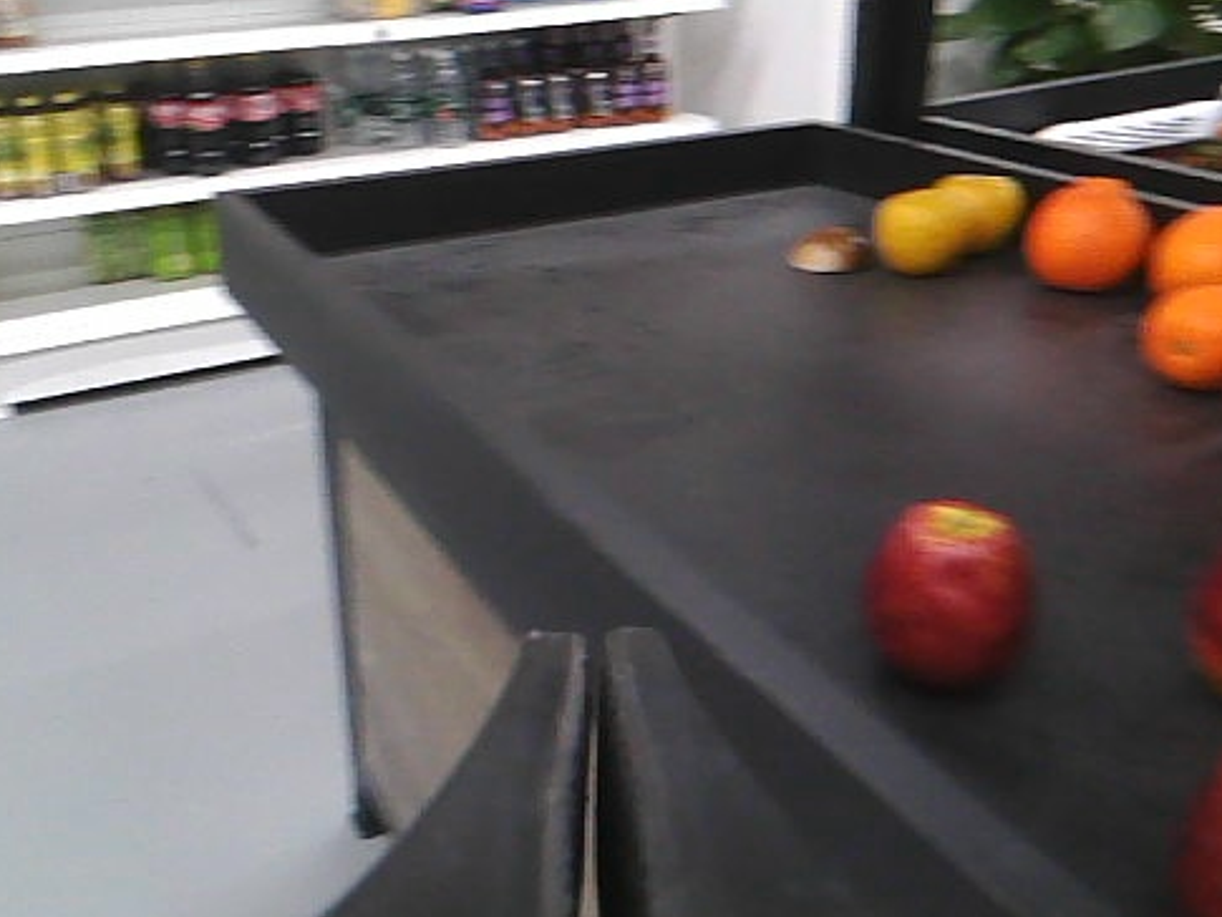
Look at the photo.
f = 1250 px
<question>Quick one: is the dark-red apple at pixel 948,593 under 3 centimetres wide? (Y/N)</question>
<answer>N</answer>
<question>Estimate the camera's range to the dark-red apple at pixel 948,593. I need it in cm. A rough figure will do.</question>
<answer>In this image, the depth of the dark-red apple at pixel 948,593 is roughly 53 centimetres.</answer>
